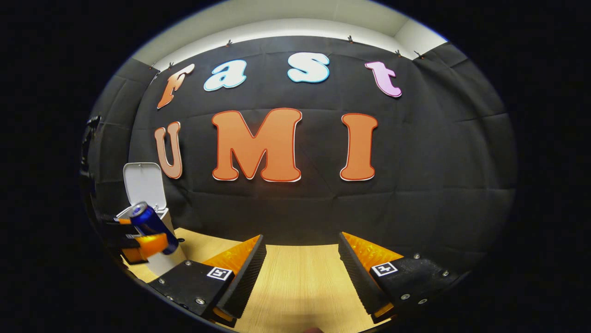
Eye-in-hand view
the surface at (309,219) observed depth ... 558 millimetres.
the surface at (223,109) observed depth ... 501 millimetres.
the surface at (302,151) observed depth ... 518 millimetres.
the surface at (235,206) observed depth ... 550 millimetres.
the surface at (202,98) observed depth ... 498 millimetres.
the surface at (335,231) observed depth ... 569 millimetres.
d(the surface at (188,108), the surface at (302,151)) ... 586 millimetres.
